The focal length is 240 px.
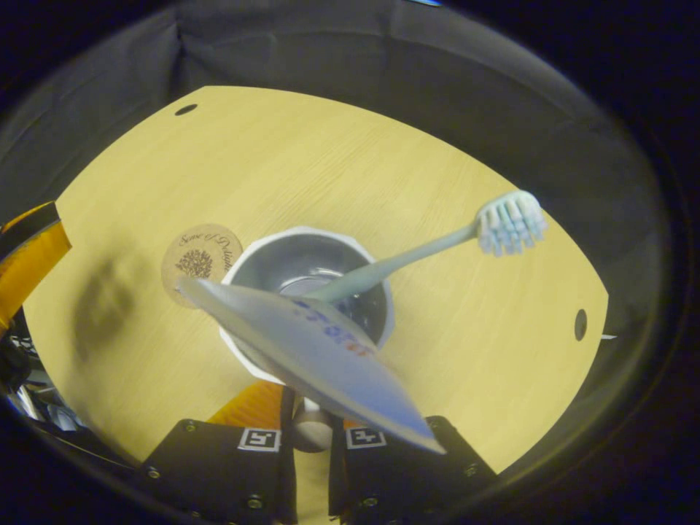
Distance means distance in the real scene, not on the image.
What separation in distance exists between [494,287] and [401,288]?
0.371 ft

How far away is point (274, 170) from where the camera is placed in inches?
10.33

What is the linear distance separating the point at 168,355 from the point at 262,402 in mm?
166

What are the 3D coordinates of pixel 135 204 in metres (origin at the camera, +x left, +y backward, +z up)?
(0.303, -0.223, 0.102)

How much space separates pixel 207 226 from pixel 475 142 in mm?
450

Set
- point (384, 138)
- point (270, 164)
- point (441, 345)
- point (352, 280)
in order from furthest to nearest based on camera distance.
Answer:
point (384, 138) > point (270, 164) > point (441, 345) > point (352, 280)

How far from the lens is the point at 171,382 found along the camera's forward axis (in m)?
0.16

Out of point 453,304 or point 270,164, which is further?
point 270,164

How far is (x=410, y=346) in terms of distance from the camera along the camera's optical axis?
19.7 centimetres

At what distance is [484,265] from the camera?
0.23 meters

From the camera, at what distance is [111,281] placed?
0.592 ft

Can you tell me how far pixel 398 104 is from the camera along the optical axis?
34.6 cm

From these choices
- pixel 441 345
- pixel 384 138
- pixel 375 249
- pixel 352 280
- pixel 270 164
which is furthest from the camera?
pixel 384 138

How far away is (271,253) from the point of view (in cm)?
12.2

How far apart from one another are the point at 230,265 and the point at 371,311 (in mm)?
159

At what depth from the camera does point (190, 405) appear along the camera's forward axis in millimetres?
150

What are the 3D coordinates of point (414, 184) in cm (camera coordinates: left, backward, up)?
(-8.4, -27.2, 10.9)

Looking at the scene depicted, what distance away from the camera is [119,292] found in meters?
0.18

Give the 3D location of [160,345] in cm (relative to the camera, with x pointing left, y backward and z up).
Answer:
(19.2, -16.9, -9.9)

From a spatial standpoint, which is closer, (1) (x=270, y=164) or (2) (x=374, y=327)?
(2) (x=374, y=327)

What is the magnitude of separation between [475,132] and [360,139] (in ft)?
0.71

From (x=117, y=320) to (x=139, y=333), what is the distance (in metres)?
0.05

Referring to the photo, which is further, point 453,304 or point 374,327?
point 453,304
